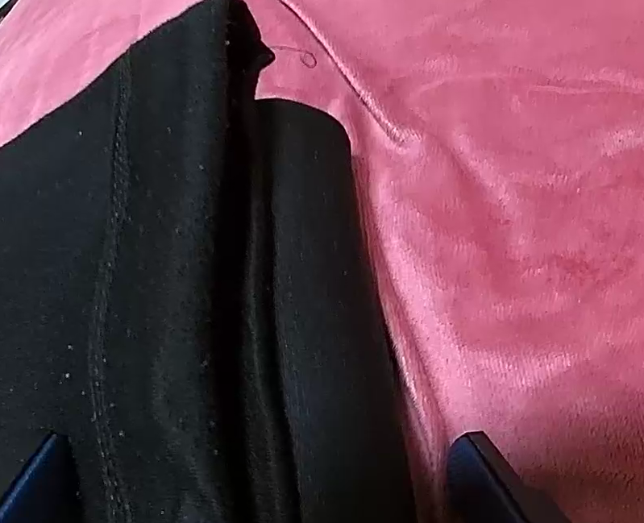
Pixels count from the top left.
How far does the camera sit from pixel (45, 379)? 5.0 inches
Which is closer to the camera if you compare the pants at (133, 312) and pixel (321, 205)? the pants at (133, 312)
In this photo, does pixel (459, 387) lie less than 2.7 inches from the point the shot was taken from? no
